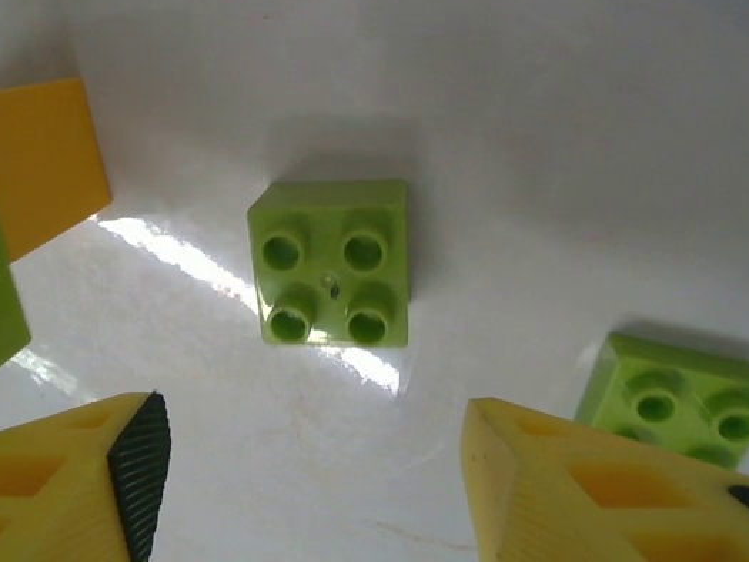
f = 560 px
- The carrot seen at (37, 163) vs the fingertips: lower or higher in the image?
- higher
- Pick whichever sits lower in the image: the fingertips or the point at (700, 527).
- the point at (700, 527)
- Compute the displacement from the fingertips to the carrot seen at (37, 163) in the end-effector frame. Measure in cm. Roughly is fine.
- 6 centimetres to the left, then 3 centimetres up, then 4 centimetres forward
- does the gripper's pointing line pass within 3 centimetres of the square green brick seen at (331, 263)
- yes
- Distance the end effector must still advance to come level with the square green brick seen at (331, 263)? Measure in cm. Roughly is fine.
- approximately 3 centimetres
